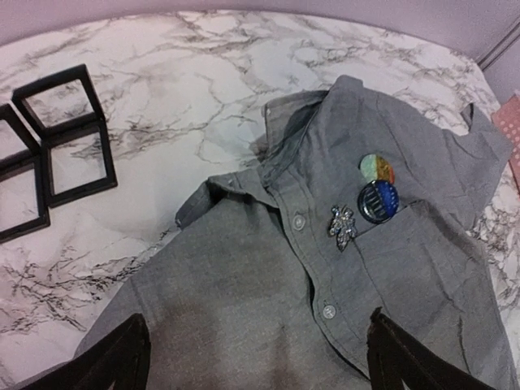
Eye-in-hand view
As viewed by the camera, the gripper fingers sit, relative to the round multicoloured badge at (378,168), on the left.
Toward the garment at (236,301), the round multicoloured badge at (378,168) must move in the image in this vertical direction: down.
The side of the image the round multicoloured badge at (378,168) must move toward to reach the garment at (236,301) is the left.
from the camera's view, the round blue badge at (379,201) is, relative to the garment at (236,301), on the right.
